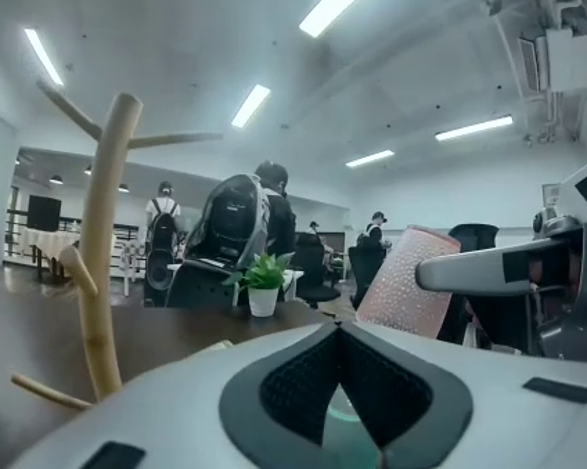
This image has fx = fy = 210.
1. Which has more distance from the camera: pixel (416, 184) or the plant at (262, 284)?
pixel (416, 184)
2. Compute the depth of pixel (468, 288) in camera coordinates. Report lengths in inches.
approx. 4.2 in
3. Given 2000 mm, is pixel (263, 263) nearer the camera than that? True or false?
true
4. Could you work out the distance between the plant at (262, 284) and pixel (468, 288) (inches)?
approx. 24.9 in
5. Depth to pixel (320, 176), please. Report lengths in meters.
approx. 5.571 m
